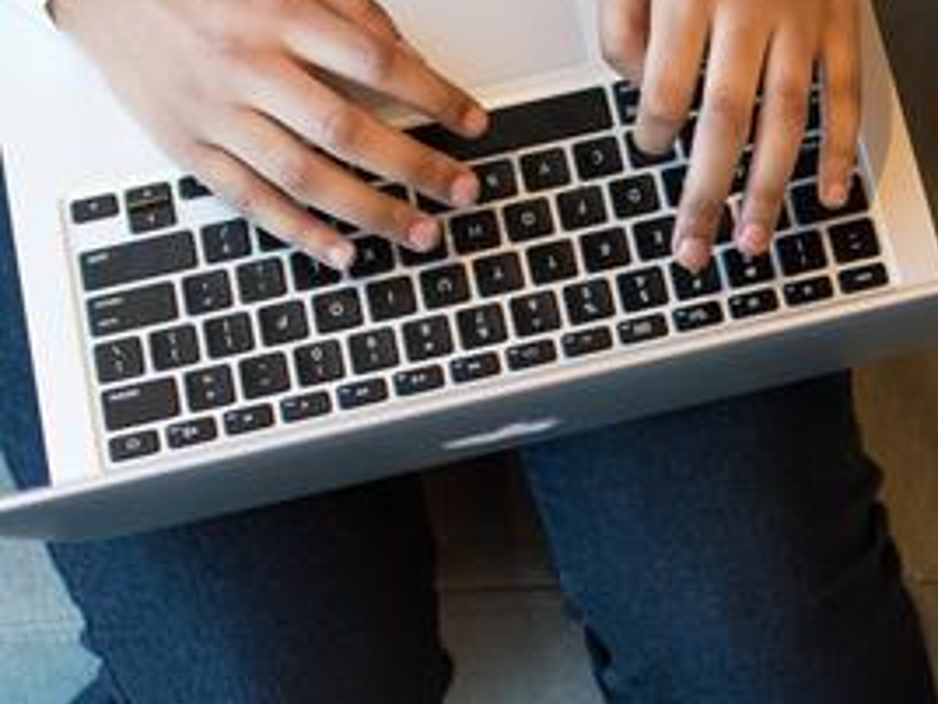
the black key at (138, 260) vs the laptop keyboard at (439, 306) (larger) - The laptop keyboard.
